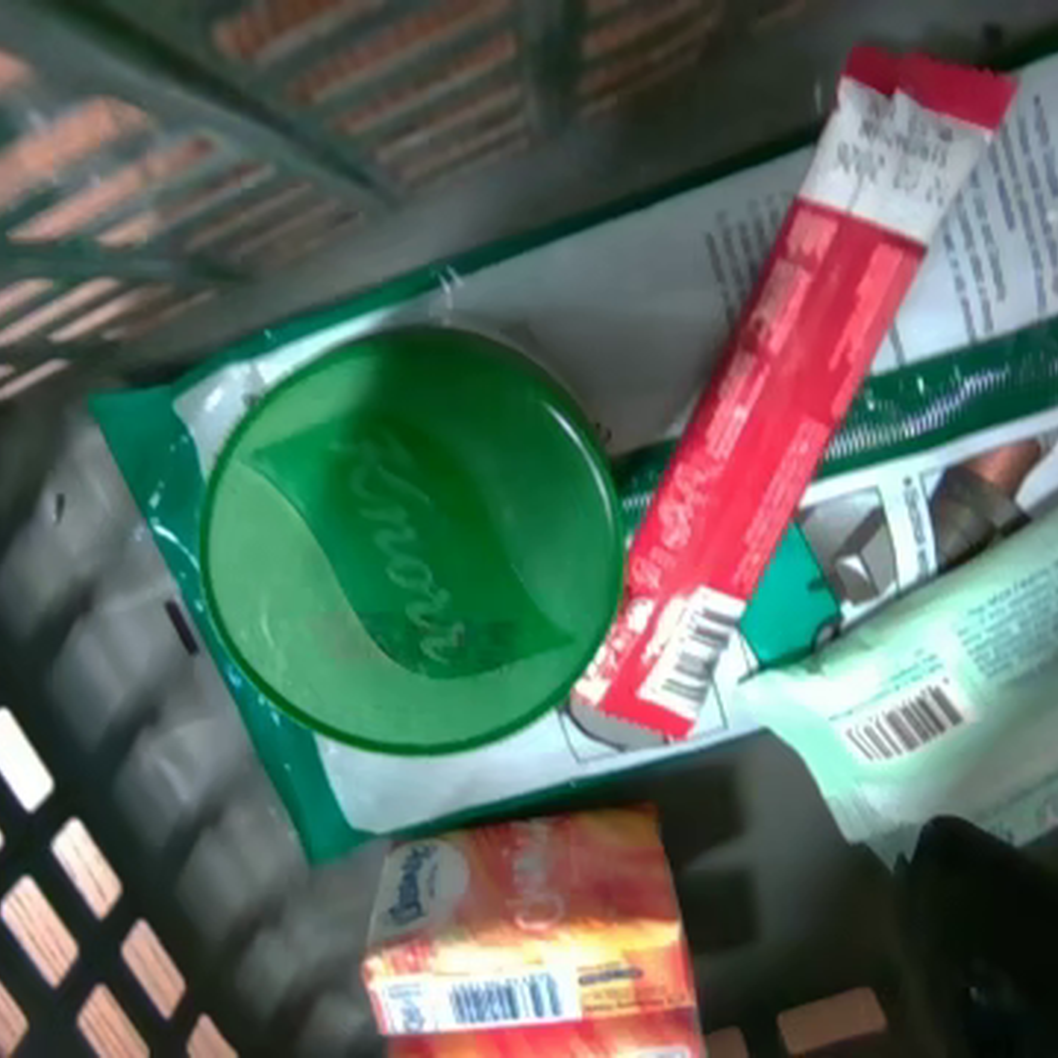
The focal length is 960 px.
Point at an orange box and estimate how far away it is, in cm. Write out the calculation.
Location: (524, 915)
Edge pixels: (365, 960), (680, 929)
Apparent span = √((680 - 365)² + (960 - 929)²) = 317 px
Actual span ≈ 7.5 cm
Distance = focal length × actual span / apparent span = 960 × 7.5 / 317 = 22.7 cm
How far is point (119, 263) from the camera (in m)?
0.147
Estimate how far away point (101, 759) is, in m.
0.272
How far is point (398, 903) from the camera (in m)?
0.242
